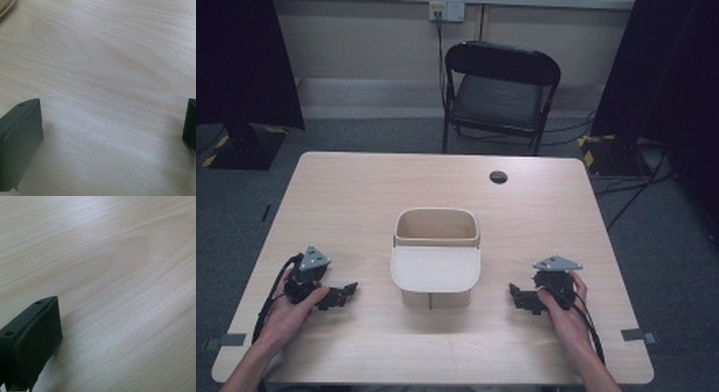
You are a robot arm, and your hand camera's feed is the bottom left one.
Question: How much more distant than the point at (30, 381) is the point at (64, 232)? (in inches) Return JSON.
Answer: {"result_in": 3}

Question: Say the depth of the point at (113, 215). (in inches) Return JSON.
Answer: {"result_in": 6}

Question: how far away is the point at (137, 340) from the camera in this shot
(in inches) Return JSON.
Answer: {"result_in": 4}

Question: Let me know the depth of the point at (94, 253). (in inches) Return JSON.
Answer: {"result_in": 5}

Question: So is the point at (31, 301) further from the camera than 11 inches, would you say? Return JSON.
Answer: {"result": false}

